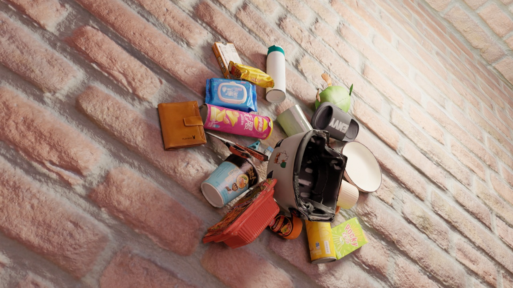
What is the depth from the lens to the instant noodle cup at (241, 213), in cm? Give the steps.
Edge pixels: (206, 243), (274, 178)
Real span across the view ≈ 21.7 cm
Span in pixels = sqrt((274 - 206)^2 + (243 - 178)^2) = 94 px
Focal length ≈ 370 px
Depth = focal length * real span / span in pixels = 370 * 21.7 / 94 = 85.4 cm
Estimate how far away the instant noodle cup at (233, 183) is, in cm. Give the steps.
Edge pixels: (203, 195), (252, 162)
Real span across the view ≈ 14.8 cm
Span in pixels = sqrt((252 - 203)^2 + (195 - 162)^2) = 59 px
Depth = focal length * real span / span in pixels = 370 * 14.8 / 59 = 92.8 cm
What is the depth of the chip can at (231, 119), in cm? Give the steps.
Edge pixels: (200, 114), (272, 128)
Real span across the view ≈ 21.1 cm
Span in pixels = sqrt((272 - 200)^2 + (128 - 114)^2) = 73 px
Depth = focal length * real span / span in pixels = 370 * 21.1 / 73 = 106.9 cm
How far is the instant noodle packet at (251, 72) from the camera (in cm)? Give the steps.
Edge pixels: (228, 66), (274, 82)
Real span across the view ≈ 15.0 cm
Span in pixels = sqrt((274 - 228)^2 + (82 - 66)^2) = 49 px
Depth = focal length * real span / span in pixels = 370 * 15.0 / 49 = 113.3 cm
